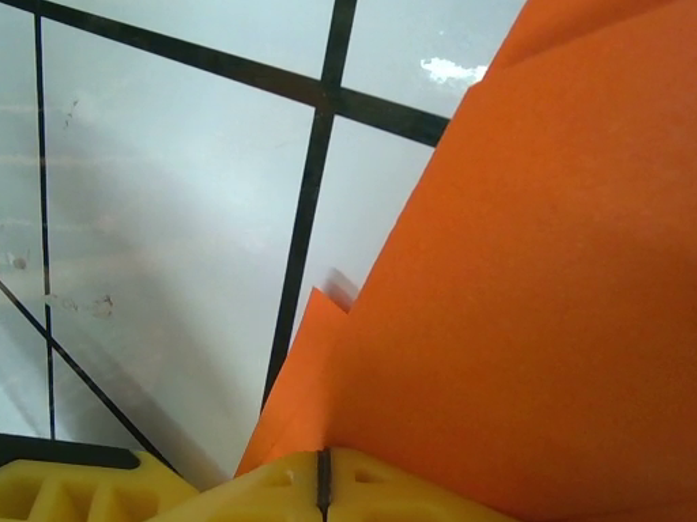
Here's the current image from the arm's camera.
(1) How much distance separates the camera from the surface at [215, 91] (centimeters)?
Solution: ~9.6 cm
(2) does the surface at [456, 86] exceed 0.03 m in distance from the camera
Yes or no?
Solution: yes
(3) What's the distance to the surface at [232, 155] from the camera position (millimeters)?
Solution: ~96 mm
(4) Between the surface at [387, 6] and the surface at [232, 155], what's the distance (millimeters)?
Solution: ~39 mm
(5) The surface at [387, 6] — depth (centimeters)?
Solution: ~7.2 cm
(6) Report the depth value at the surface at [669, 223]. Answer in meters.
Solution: ~0.052 m
